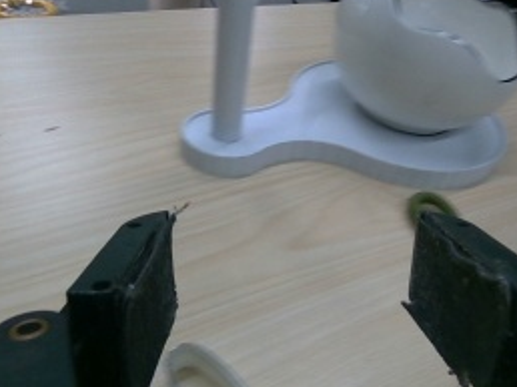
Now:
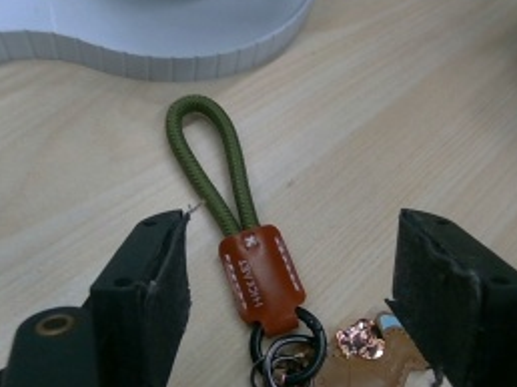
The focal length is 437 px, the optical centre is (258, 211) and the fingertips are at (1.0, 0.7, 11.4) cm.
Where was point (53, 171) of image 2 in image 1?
[333, 220]
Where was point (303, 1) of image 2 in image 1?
[497, 153]
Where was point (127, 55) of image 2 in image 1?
[383, 163]
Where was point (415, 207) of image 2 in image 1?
out of view
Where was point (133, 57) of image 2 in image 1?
[386, 165]
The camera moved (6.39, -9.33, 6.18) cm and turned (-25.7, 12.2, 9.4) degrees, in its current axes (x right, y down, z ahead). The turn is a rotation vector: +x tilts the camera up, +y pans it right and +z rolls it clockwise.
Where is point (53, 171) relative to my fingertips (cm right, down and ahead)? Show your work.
Same point in image 1: (333, 220)
Lens distortion: small
Corrected for the turn = (333, 220) rotated by (25.7, -12.2, -9.4) degrees = (224, 7)
Disparity in x = 224 − 53 = 171 px
Pixels from centre = 224 − 258 = -34 px
Depth = (focal length × move right − pixels from centre × move ahead) ÷ disparity = (437 × 6.39 − (-34) × 6.18) ÷ 171 = (2792.43 − (-210.12)) ÷ 171 = 3002.55 ÷ 171 = 17.6 cm
Right of the camera = (x − centre x) × depth ÷ focal length = (53 − 258) × 17.6 ÷ 437 = -8.3 cm
Down from the camera = (y − centre y) × depth ÷ focal length = (171 − 211) × 17.6 ÷ 437 = -1.6 cm
Offset = (right, down, depth) − fingertips = (-8.3, -1.6, 17.6) − (1.0, 0.7, 11.4) = (-9.3, -2.3, 6.2) cm
If I closed now, would that point be between the fingertips? no
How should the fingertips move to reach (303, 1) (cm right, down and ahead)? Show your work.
Same point in image 1: (497, 153)
Lens distortion: small
Corrected for the turn = (497, 153) rotated by (25.7, -12.2, -9.4) degrees = (389, -96)
Disparity in y = -96 − 1 = -97 px
Pixels from centre = -96 − 211 = -307 px
Depth = (focal length × move down − pixels from centre × move ahead) ÷ disparity = (437 × (-9.33) − (-307) × 6.18) ÷ (-97) = (-4077.21 − (-1897.26)) ÷ (-97) = -2179.95 ÷ (-97) = 22.5 cm
Right of the camera = (x − centre x) × depth ÷ focal length = (303 − 258) × 22.5 ÷ 437 = 2.3 cm
Down from the camera = (y − centre y) × depth ÷ focal length = (1 − 211) × 22.5 ÷ 437 = -10.8 cm
Offset = (right, down, depth) − fingertips = (2.3, -10.8, 22.5) − (1.0, 0.7, 11.4) = (1.3, -11.5, 11.1) cm
If I closed now, would that point be between the fingertips? no
